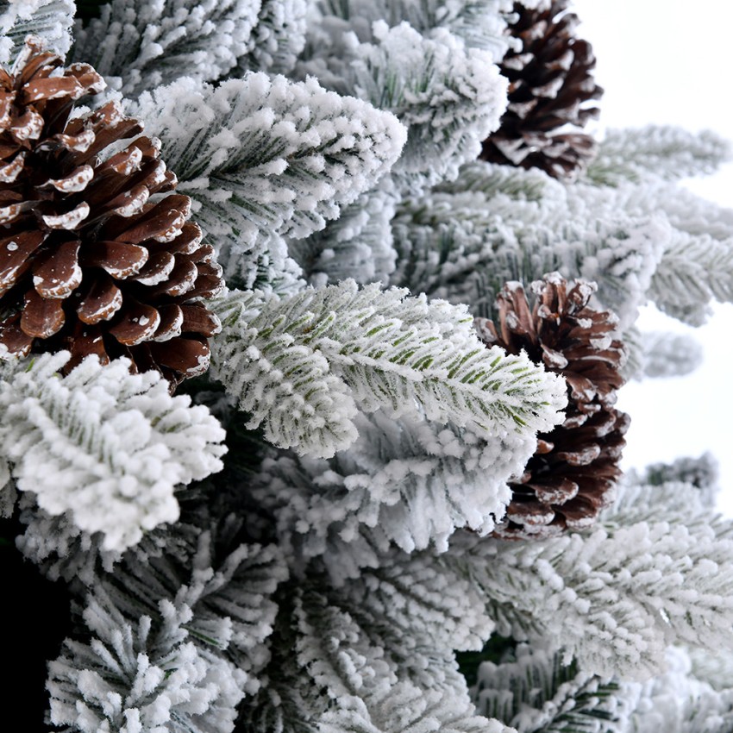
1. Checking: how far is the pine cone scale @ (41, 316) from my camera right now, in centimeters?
The camera is 30.7 centimeters from the pine cone scale @ (41, 316).
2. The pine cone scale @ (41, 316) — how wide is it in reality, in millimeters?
12 millimeters
